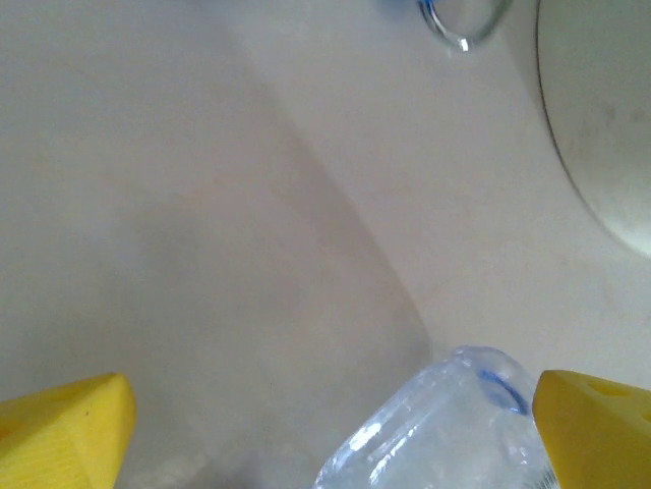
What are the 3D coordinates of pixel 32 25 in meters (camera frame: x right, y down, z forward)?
(-0.084, -0.062, 0.113)

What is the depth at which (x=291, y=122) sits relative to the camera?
0.473 ft

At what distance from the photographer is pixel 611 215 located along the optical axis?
20.2 centimetres

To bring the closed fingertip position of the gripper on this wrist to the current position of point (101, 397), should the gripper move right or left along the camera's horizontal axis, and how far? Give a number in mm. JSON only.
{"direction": "left", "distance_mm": 48}

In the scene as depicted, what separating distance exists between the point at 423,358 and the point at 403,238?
0.165 feet

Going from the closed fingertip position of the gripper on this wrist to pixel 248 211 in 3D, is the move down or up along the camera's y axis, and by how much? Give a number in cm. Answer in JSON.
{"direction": "up", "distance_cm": 4.6}

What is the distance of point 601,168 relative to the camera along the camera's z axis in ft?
0.607

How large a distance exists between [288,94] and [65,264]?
0.091 meters

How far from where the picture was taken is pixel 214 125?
133mm

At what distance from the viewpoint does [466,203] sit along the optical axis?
176 mm

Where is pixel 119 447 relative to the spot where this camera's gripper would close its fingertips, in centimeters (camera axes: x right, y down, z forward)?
(-4.8, 1.1, -0.4)

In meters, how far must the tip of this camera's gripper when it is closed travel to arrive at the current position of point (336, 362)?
0.057

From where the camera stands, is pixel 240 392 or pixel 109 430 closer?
pixel 109 430

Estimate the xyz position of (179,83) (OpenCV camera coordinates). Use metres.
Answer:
(-0.048, -0.052, 0.129)

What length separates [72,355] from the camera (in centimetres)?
11.6

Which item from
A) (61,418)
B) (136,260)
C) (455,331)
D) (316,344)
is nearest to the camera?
(61,418)

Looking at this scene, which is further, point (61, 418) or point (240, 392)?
point (240, 392)

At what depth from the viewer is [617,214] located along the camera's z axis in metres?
0.199

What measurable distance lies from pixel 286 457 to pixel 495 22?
0.203 metres

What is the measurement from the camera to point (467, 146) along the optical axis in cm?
17.7

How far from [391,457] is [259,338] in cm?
7.2

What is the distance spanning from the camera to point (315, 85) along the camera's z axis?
0.148 meters

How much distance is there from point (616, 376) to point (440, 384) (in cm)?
12.0

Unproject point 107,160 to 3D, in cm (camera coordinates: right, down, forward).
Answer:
(-6.7, -2.5, 12.1)

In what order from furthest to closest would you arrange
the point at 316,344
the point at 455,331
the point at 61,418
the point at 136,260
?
the point at 455,331
the point at 316,344
the point at 136,260
the point at 61,418

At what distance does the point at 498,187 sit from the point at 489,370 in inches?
3.26
